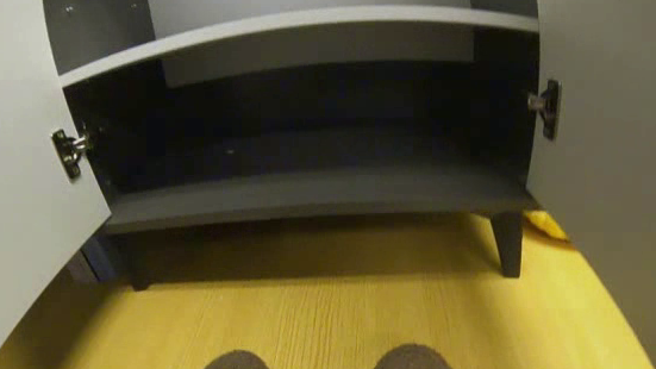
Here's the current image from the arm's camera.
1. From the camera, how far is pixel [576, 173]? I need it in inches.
10.2 in
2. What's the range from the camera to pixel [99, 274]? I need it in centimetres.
48.0 cm
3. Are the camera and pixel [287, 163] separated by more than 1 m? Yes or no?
no
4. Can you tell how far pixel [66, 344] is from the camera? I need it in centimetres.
36.0 cm
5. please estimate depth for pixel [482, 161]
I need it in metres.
0.440 m
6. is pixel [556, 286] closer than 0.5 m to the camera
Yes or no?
yes
